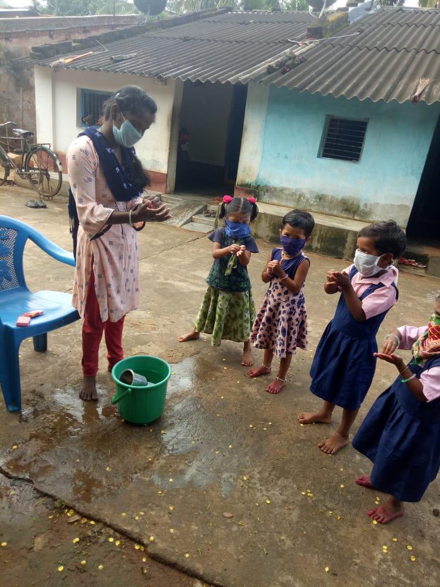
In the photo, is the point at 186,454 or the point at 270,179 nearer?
the point at 186,454

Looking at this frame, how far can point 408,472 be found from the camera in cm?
203

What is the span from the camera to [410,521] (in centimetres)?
221

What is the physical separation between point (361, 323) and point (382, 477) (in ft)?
2.65

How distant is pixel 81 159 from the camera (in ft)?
7.56

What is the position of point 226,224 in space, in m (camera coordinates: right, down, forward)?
(0.05, -0.53, 3.19)

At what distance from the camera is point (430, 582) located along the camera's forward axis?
1882 mm

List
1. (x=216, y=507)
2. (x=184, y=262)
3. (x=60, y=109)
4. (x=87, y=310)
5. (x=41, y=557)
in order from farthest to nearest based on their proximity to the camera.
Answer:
(x=60, y=109) > (x=184, y=262) > (x=87, y=310) > (x=216, y=507) > (x=41, y=557)

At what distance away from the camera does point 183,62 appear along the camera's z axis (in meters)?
8.78

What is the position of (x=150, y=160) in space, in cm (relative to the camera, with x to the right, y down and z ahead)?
(-155, -298, 934)

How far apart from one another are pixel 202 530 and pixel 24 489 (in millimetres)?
918

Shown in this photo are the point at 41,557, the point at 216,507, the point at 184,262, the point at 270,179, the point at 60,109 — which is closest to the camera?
the point at 41,557

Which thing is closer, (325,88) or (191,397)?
(191,397)

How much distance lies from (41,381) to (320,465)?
77.4 inches

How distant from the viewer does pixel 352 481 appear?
2.43 metres

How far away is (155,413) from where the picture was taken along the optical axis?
2641mm

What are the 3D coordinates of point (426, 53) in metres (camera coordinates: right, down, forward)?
(3.84, -4.47, 7.78)

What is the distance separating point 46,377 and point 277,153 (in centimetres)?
630

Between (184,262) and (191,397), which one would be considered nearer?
(191,397)

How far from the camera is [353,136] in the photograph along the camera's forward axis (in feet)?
24.3

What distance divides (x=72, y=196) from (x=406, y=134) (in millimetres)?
6259

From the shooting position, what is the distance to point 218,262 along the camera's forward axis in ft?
10.9

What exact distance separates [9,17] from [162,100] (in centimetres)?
1058
